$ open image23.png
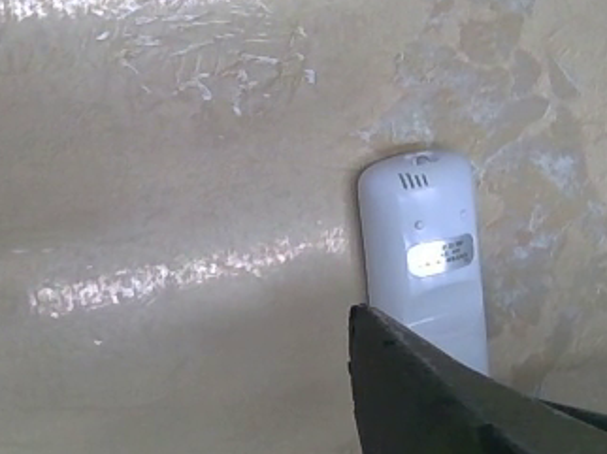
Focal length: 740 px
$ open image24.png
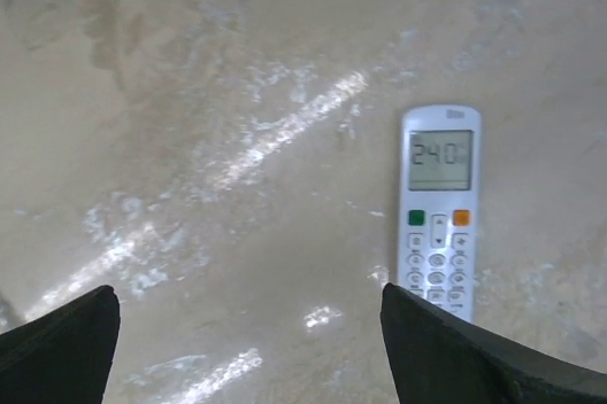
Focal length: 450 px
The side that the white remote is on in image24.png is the right.
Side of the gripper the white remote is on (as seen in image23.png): right
